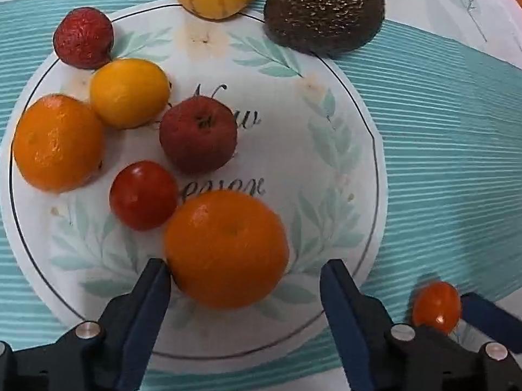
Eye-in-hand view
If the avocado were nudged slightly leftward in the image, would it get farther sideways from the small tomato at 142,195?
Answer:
No.
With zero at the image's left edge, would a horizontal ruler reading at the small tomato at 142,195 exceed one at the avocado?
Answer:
No.
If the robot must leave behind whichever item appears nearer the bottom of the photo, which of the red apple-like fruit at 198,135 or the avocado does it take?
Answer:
The avocado.
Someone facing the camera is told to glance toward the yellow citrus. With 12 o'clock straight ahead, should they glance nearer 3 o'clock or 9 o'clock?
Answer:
3 o'clock.
